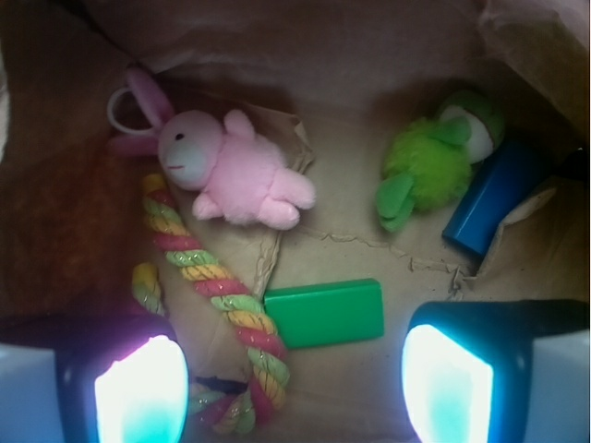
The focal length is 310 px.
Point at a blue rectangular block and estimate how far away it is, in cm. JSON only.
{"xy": [489, 198], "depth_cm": 15.8}
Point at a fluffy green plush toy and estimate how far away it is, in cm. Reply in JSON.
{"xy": [434, 166], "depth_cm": 14.0}
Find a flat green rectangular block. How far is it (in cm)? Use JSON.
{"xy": [325, 312], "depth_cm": 16.5}
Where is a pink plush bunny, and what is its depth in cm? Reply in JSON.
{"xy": [231, 175], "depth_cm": 14.5}
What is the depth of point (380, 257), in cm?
17.8
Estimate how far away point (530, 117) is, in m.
0.147
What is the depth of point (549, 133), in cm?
15.0
